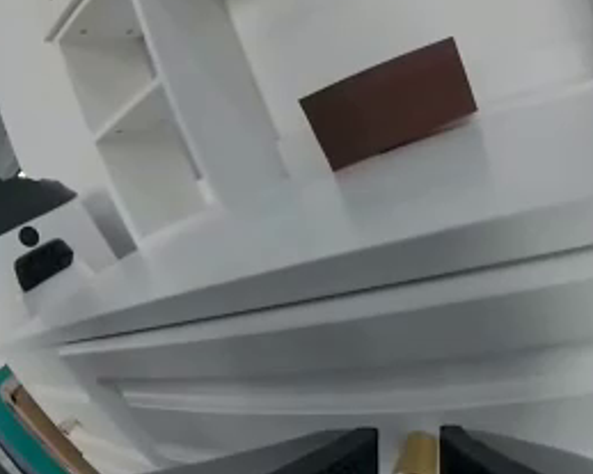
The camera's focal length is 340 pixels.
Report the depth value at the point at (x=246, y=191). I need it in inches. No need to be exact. Approximately 26 in
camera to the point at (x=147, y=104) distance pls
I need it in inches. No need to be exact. Approximately 26 in
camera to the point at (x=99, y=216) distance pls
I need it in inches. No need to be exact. Approximately 48 in
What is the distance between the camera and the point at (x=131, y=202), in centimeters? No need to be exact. Approximately 76 cm
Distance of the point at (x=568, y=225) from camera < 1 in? No
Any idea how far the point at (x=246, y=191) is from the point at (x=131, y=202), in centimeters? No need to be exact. Approximately 28 cm
